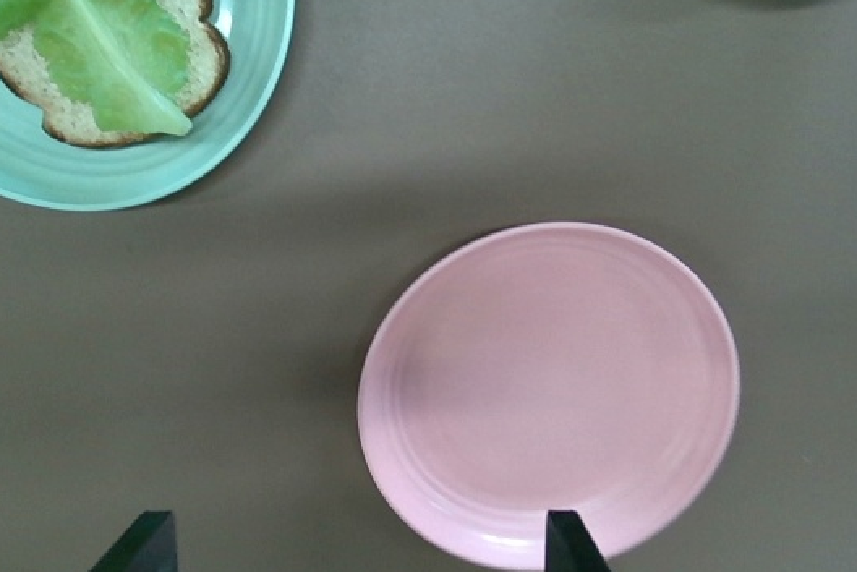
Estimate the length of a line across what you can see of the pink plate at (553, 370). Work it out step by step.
True size ≈ 19.8 cm
Edge pixels: (360, 435), (735, 355)
Size in the image = √((735 − 360)² + (435 − 355)²) = 383 px
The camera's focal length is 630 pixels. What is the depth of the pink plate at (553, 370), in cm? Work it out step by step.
Depth = focal length × true size ÷ size in the image = 630 × 19.8 ÷ 383 = 32.6 cm
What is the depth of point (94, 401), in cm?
34.0
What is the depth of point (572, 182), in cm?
31.7
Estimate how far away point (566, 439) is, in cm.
35.5
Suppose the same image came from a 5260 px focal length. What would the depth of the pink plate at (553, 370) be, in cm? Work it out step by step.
Depth = focal length × true size ÷ size in the image = 5260 × 19.8 ÷ 383 = 271.9 cm
